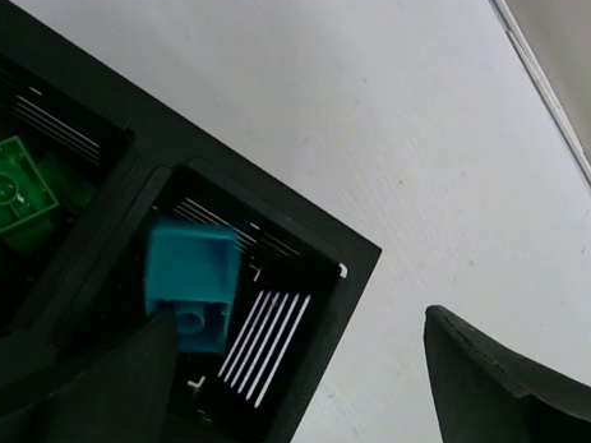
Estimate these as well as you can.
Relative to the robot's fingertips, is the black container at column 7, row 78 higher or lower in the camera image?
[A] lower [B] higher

[B]

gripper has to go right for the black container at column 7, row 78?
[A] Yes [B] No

[B]

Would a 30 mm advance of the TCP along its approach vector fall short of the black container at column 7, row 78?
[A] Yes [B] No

[A]

